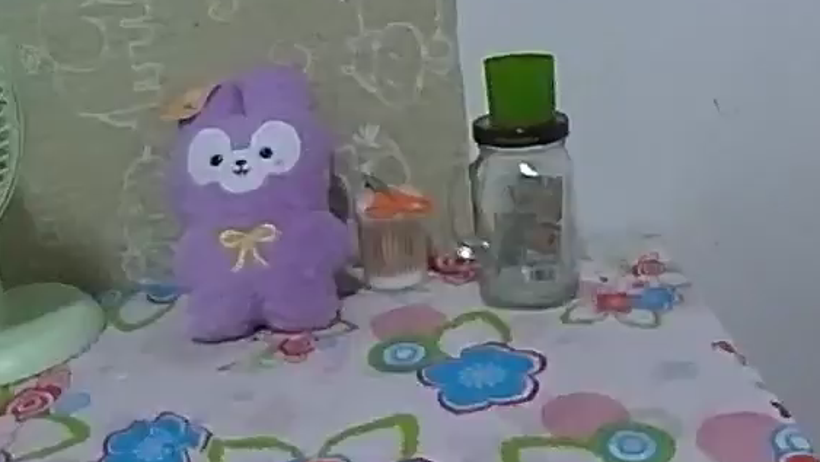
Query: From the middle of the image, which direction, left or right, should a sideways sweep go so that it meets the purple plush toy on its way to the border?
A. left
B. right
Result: A
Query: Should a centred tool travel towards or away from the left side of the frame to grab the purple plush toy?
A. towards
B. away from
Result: A
